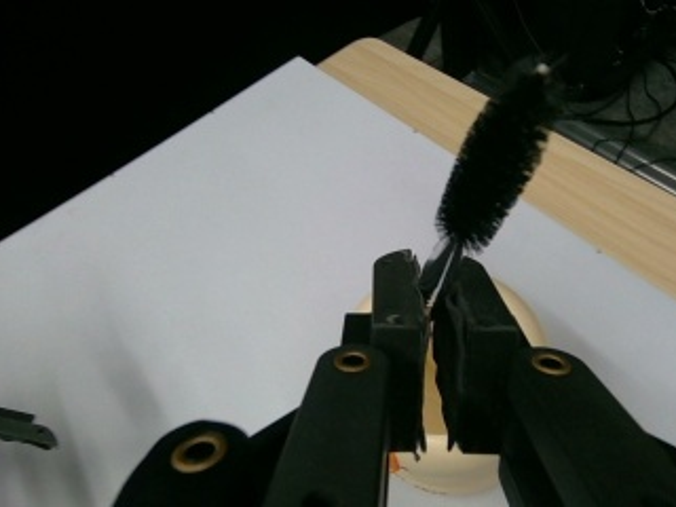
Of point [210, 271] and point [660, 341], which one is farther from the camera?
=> Point [210, 271].
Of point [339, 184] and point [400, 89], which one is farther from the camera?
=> Point [400, 89].
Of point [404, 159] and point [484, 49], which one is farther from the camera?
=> Point [484, 49].
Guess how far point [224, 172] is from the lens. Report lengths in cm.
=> Approximately 46.1 centimetres.
